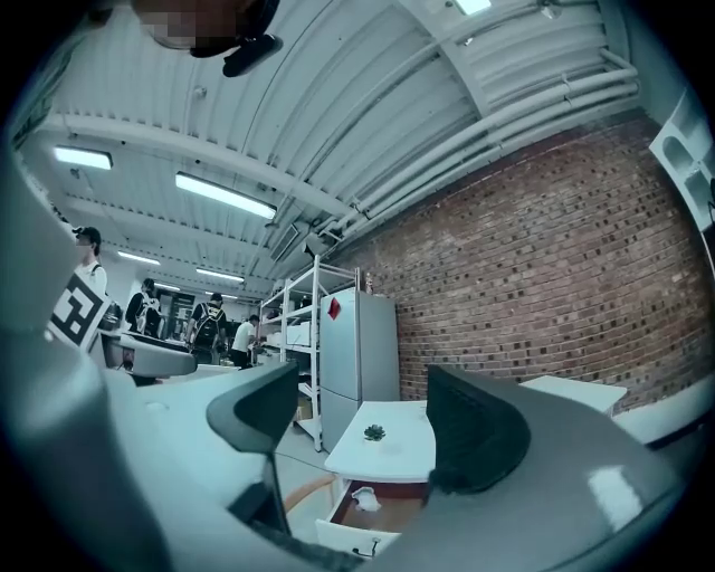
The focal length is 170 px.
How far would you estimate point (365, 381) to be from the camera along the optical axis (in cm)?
109.1

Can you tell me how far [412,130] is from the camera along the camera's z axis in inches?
47.32

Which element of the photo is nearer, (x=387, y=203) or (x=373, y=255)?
(x=387, y=203)

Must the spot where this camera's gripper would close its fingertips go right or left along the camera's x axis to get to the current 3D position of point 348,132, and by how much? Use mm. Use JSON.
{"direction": "left", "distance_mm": 102}

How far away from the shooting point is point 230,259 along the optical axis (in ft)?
11.177

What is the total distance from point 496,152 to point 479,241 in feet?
2.653

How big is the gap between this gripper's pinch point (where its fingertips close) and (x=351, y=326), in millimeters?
1117

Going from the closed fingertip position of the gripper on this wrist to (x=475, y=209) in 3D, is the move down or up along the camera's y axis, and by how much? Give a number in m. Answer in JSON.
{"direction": "up", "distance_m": 0.648}

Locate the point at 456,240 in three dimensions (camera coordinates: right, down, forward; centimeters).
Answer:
(80.0, -33.8, 127.6)

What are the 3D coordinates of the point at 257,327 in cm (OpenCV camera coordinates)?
(-216.1, 98.3, 319.1)

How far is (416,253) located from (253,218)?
2411 millimetres

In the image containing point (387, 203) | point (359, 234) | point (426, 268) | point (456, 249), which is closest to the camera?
point (456, 249)

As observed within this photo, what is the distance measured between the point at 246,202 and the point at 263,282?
323.0 cm

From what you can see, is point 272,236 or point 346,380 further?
point 272,236

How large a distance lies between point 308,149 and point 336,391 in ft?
7.150

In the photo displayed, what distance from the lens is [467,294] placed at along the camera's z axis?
45.14 inches

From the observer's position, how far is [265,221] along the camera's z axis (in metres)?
2.390

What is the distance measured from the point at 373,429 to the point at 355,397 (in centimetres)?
66.6

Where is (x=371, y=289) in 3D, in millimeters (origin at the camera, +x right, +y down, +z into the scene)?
(99, 73, 1452)

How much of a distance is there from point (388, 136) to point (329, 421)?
2566mm

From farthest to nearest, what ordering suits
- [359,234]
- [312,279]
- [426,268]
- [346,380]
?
[359,234]
[312,279]
[426,268]
[346,380]

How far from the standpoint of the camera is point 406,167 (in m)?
1.601

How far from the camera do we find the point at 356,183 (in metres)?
1.837

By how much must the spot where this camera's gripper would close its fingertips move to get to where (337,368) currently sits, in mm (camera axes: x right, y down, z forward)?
(-160, 605, 1088)

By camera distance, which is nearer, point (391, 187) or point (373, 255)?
point (391, 187)

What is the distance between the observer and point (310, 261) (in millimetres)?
3109

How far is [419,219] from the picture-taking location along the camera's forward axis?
158.7cm
